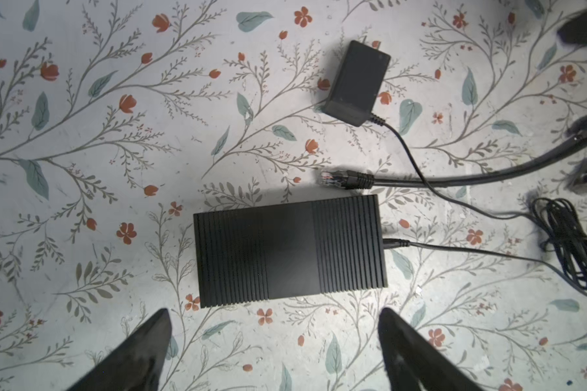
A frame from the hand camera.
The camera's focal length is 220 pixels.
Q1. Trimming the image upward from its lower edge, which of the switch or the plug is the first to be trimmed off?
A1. The switch.

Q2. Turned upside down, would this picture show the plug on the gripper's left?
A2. Yes.

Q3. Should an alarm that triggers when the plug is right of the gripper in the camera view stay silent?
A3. No.

